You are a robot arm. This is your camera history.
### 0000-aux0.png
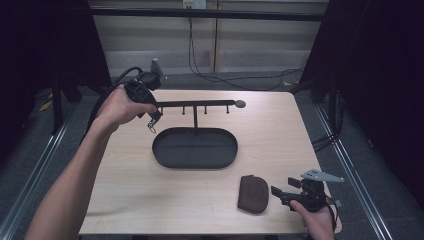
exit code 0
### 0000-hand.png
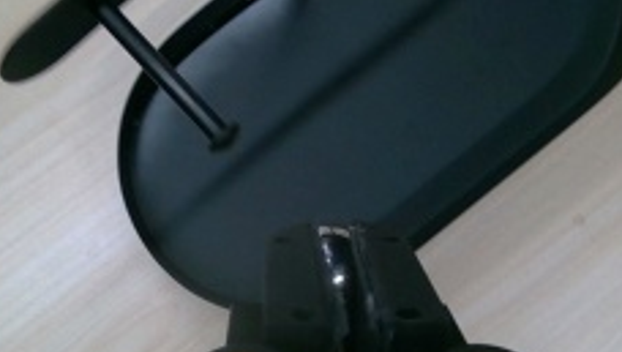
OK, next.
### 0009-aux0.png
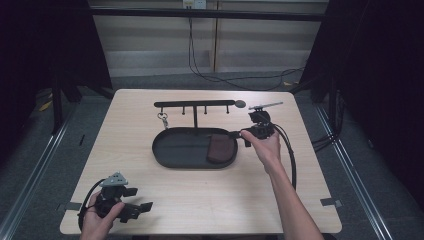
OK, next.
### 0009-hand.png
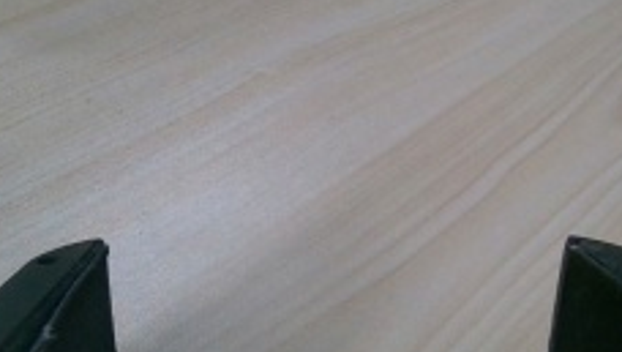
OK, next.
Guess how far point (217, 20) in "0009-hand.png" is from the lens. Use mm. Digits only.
176
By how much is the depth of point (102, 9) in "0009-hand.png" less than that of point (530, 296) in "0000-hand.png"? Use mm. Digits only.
157
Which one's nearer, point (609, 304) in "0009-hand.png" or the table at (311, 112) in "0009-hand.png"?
point (609, 304) in "0009-hand.png"
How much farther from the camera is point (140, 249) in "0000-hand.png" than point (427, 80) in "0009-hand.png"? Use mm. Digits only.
107
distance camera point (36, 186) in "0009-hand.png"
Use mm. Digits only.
134
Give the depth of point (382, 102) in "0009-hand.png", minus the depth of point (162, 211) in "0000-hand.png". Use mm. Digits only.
-118
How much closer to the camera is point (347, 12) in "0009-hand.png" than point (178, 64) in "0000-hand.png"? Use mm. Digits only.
109
